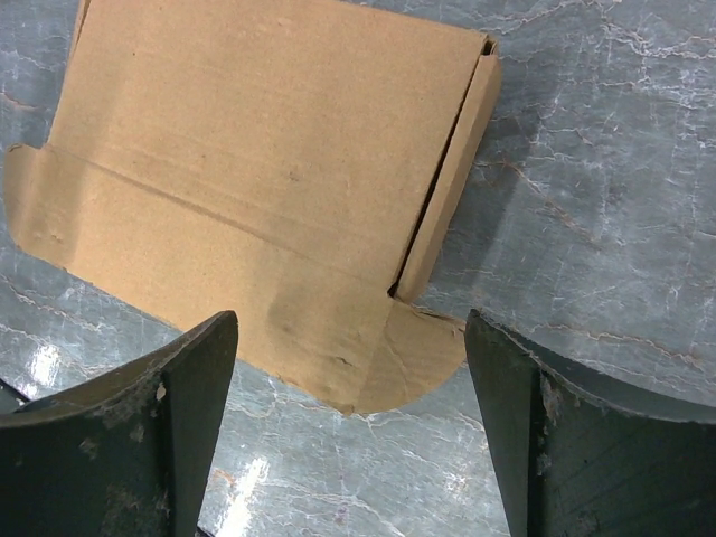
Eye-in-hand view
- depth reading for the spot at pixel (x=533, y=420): 3.7 in.
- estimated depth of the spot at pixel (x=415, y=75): 5.8 in.
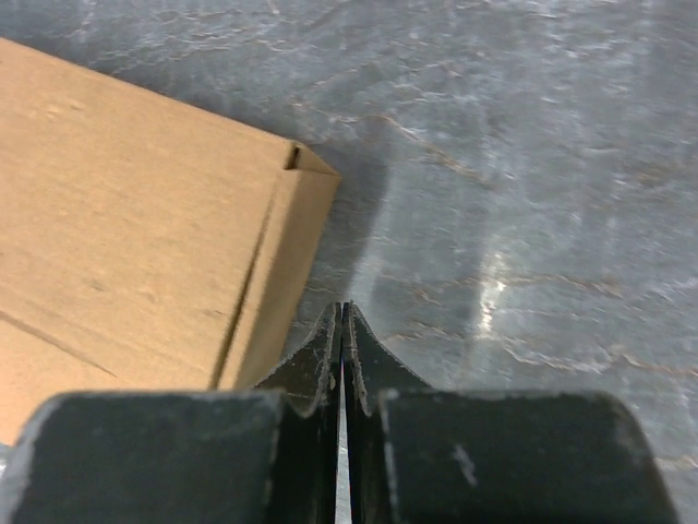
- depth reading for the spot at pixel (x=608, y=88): 5.9 in.
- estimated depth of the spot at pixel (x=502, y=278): 6.5 in.
